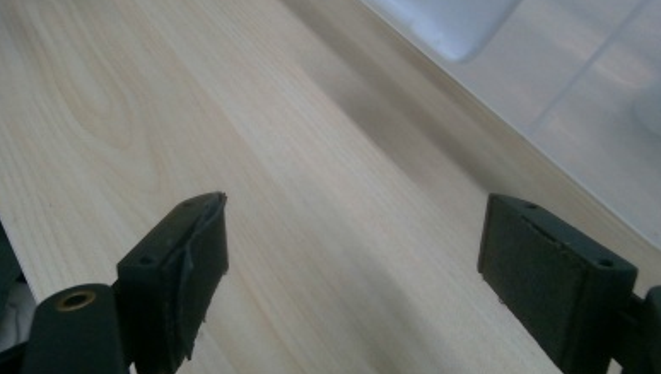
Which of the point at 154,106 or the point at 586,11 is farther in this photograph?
the point at 586,11

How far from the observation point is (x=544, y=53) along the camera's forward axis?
7.90 inches

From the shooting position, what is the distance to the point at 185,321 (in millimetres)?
70

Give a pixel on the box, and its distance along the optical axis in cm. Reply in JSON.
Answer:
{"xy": [557, 79], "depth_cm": 19.4}

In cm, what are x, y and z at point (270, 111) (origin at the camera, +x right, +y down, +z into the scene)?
(-2.9, -3.7, 18.2)

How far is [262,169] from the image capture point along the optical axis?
169 millimetres

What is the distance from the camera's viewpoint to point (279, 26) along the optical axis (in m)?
0.206

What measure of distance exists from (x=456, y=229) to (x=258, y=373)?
0.318 ft

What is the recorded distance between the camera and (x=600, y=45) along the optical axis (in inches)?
8.02

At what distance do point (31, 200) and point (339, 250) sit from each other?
0.455ft

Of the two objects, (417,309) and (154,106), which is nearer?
(417,309)

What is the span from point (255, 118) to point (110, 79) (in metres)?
0.082

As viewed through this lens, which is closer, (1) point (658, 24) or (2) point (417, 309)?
(2) point (417, 309)

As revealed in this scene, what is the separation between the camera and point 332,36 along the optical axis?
0.203m

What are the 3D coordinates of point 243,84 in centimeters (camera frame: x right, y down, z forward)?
(-4.5, -5.2, 18.9)

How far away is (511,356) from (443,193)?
0.222 ft

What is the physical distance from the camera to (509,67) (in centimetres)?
19.6

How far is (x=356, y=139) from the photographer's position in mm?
176
